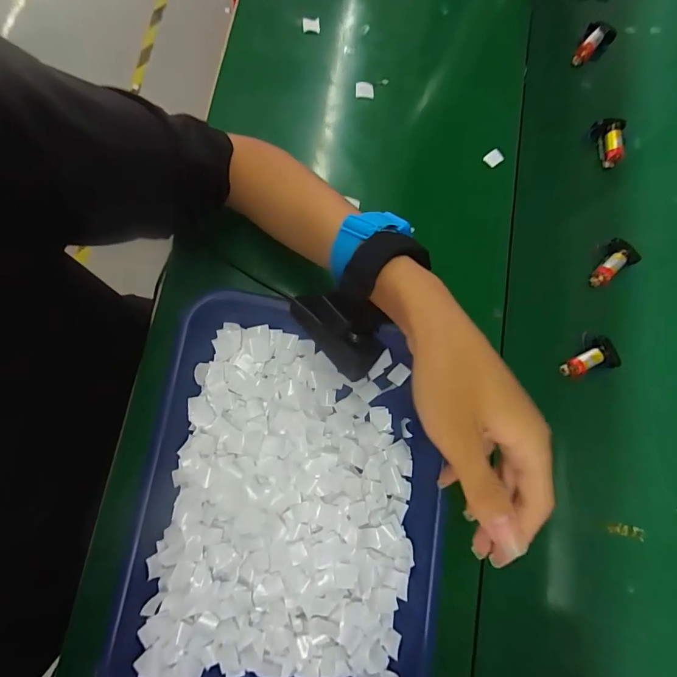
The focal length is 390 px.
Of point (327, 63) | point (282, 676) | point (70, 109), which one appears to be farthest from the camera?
point (327, 63)

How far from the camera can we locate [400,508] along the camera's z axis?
35.3cm

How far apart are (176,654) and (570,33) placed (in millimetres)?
750

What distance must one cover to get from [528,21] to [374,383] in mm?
488

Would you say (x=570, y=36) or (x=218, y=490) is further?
(x=570, y=36)

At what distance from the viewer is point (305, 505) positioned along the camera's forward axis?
0.34m

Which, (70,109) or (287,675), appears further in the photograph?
(287,675)

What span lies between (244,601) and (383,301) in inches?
10.85

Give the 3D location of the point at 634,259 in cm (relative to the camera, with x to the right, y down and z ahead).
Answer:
(31.0, -8.2, 40.8)

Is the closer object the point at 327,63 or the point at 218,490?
the point at 218,490

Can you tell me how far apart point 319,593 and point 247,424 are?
15.4cm

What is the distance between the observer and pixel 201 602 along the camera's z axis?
1.057ft

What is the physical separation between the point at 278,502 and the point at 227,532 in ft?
0.16

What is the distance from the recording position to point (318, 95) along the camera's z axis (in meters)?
0.43

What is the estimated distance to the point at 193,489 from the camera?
1.089ft

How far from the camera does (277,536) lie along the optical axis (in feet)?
1.08

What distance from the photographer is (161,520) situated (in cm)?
32.1

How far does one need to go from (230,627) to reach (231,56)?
579 mm

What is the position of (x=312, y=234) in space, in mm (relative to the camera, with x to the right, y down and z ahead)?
(-20, -81, 306)

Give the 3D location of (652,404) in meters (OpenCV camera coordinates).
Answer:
(0.410, 0.086, 0.510)

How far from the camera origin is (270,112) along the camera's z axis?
0.44 meters

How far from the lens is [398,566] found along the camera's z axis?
33.7 centimetres

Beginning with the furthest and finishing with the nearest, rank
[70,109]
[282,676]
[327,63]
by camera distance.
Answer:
1. [327,63]
2. [282,676]
3. [70,109]
